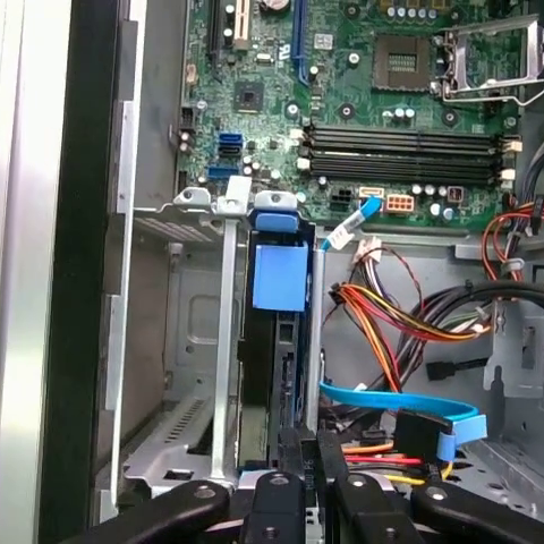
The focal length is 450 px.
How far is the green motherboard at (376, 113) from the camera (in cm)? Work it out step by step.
Actual span ≈ 24.3 cm
Endpoints: (183, 109), (517, 116)
Span in pixels = √((517 − 183)² + (116 − 109)²) = 334 px
Depth = focal length × actual span ÷ span in pixels = 450 × 24.3 ÷ 334 = 32.7 cm
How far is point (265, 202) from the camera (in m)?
0.184
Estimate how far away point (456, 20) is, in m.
0.327
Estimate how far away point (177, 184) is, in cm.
33.0
